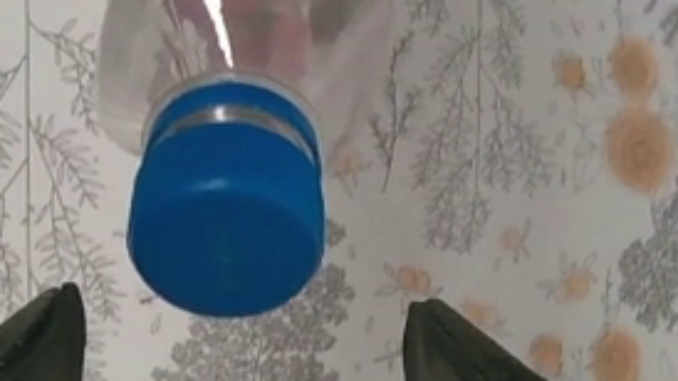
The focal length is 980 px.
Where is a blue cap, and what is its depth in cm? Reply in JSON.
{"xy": [226, 211], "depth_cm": 14.2}
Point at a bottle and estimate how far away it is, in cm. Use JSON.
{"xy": [246, 30], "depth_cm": 16.8}
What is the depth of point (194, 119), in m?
0.151
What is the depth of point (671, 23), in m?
0.504
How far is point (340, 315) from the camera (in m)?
0.431
